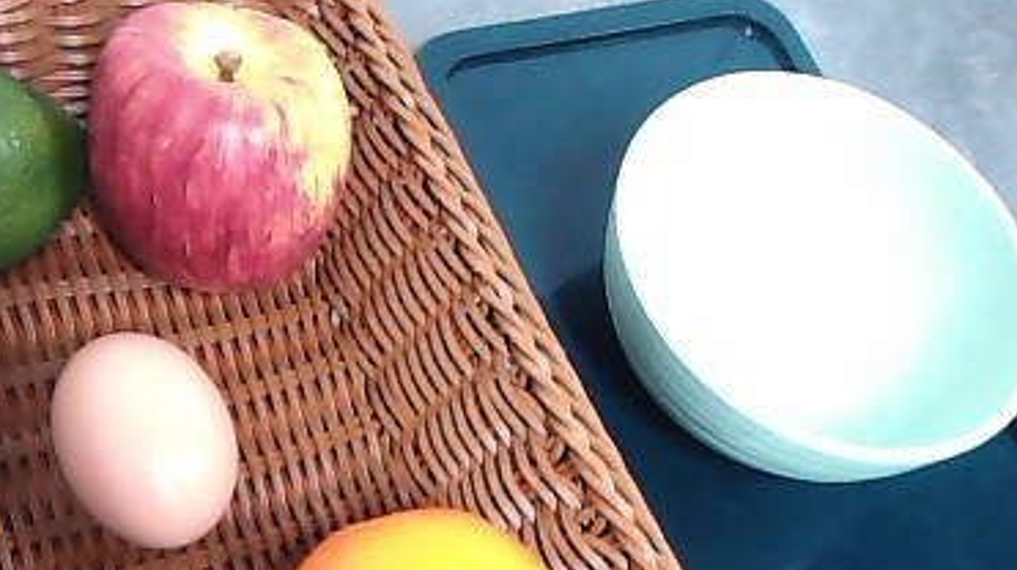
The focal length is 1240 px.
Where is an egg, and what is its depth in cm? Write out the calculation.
Location: (141, 420)
Edge pixels: (145, 335), (145, 543)
Apparent size = 543 - 335 = 208 px
True size ~ 5.4 cm
Depth = focal length * true size / apparent size = 1240 * 5.4 / 208 = 32.2 cm
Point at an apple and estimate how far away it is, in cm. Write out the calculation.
Location: (220, 113)
Edge pixels: (219, 4), (219, 289)
Apparent size = 289 - 4 = 285 px
True size ~ 7.6 cm
Depth = focal length * true size / apparent size = 1240 * 7.6 / 285 = 33.1 cm
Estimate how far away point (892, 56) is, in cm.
51.2
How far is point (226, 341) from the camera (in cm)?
36.6
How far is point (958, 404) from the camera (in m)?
0.377
